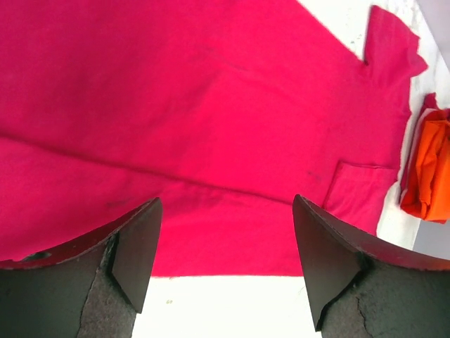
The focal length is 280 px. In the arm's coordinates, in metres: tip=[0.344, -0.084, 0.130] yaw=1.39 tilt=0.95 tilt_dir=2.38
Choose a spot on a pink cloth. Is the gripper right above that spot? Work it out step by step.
Pink cloth: at (223, 108)
Going straight down, the gripper lands at: (147, 178)
Gap right in the image ≈ 0.082 m
Gap up in the image ≈ 0.063 m
Image right, in the arm's axes = (cos(yaw), sin(yaw)) = (cos(1.39), sin(1.39)) = (0.180, 0.984)
Image up, in the arm's axes = (-sin(yaw), cos(yaw)) = (-0.984, 0.180)
Move = gap right * image right + gap up * image up = 0.082 * (0.180, 0.984) + 0.063 * (-0.984, 0.180) = (-0.047, 0.092) m
New position = tip + move = (0.344, -0.084) + (-0.047, 0.092) = (0.297, 0.008) m
Length of the move = sqrt((-0.047)^2 + 0.092^2) = 0.103 m
Lined up (within 0.02 m)? 0.103 >= 0.02, so no
